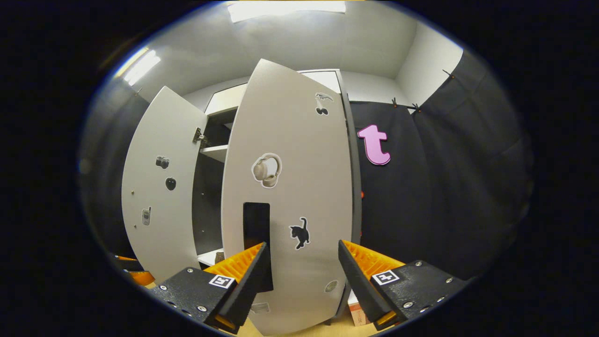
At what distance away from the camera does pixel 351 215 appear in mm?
284

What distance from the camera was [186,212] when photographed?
1.208 ft

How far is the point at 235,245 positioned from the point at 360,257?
0.497 ft

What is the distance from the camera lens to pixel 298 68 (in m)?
1.34

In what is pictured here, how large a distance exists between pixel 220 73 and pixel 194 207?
2002mm

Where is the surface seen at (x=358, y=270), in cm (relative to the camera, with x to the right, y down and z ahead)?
(4.3, 8.1, 8.1)

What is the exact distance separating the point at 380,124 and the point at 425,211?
2.039 feet

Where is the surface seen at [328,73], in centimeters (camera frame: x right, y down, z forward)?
(10.0, -39.2, 41.2)

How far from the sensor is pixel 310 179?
252 mm

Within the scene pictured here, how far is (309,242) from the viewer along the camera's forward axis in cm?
22.6

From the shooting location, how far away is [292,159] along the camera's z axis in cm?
23.9

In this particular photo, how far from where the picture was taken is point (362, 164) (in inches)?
29.22

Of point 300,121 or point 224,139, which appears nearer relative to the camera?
point 300,121

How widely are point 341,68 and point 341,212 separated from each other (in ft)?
5.86

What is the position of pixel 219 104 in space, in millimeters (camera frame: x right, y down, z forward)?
(-315, -297, 464)

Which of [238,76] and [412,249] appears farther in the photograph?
[238,76]

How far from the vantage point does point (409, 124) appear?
27.63 inches

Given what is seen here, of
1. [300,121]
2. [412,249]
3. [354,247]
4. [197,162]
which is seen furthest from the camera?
[412,249]

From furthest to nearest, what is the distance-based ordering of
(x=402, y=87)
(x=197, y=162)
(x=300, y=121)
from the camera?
(x=402, y=87)
(x=197, y=162)
(x=300, y=121)

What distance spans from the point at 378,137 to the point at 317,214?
0.71 meters

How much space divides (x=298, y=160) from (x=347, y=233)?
0.626 feet

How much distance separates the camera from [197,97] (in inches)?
61.69

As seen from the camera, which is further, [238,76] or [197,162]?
[238,76]
